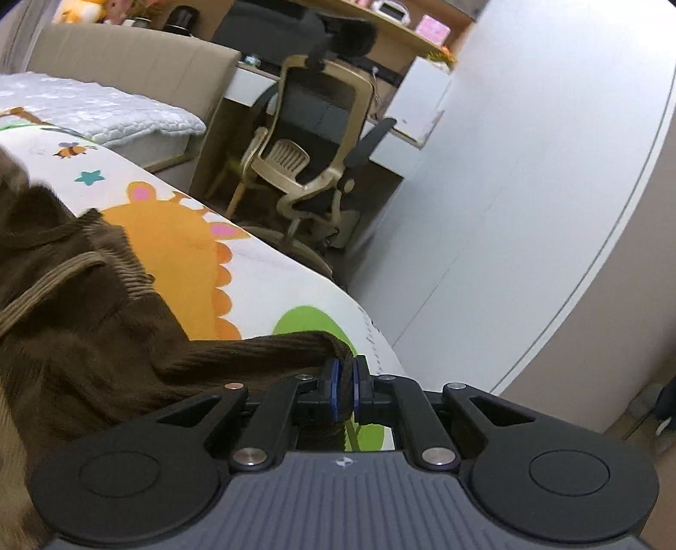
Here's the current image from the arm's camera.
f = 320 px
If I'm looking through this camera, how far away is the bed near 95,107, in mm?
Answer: The estimated depth of the bed near 95,107 from the camera is 659 mm.
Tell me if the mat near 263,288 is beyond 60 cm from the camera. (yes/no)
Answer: No.
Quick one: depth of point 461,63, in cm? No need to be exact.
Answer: The distance between the lens and point 461,63 is 129 cm.
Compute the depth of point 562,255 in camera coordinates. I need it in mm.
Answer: The camera is separated from point 562,255 by 436 mm.
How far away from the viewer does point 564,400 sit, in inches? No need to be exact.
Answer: From the lens, point 564,400 is about 18 in away.
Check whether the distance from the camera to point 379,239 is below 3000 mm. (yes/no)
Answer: Yes.
